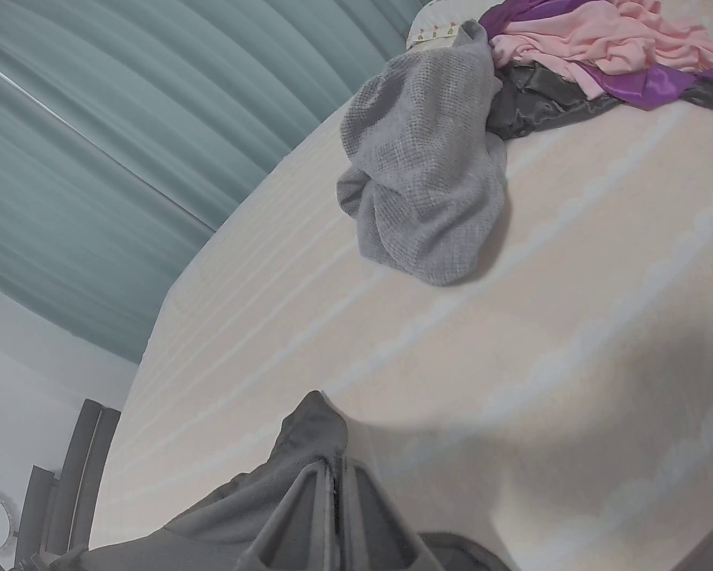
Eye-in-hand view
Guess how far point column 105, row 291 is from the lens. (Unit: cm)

154.2 cm

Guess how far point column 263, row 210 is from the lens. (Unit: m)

0.744 m

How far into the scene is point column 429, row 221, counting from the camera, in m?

0.178 m

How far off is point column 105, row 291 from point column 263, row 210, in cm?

174.9 cm

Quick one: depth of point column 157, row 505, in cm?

27.9 cm

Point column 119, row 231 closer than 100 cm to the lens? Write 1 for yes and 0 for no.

0

